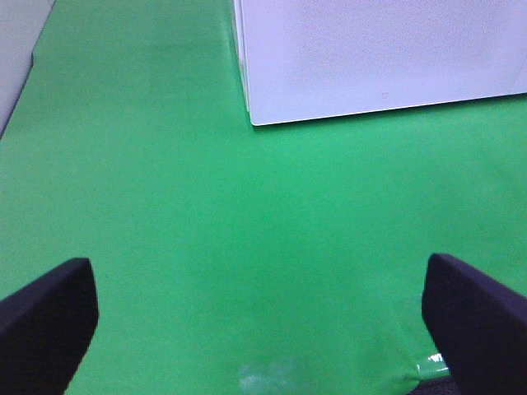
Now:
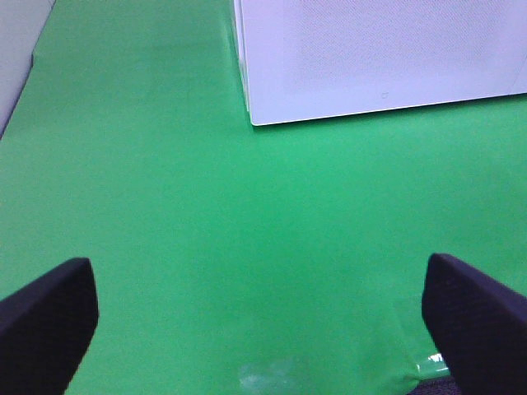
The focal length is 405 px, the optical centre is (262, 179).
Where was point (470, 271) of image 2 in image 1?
on the gripper
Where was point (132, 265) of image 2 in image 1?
[132, 265]
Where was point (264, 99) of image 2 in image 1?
[264, 99]
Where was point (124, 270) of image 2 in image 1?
[124, 270]
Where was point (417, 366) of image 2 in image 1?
[417, 366]
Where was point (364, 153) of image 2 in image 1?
[364, 153]
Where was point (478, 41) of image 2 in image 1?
[478, 41]
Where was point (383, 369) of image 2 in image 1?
[383, 369]
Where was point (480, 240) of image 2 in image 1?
[480, 240]
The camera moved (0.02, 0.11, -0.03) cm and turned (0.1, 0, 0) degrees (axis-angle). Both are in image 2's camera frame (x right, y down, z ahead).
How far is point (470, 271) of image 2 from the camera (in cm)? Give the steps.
Match in image 1: it moves with the camera, so can't triangulate
Estimated depth ≈ 10.4 cm
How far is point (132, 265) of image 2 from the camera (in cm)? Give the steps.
Match in image 1: (132, 265)
Lens distortion: small
Corrected for the turn = (132, 265) rotated by (-0.1, 0, 0) degrees = (132, 266)
Shift in y = 266 - 265 = 1 px, too small to triangulate
Estimated depth ≈ 41.1 cm
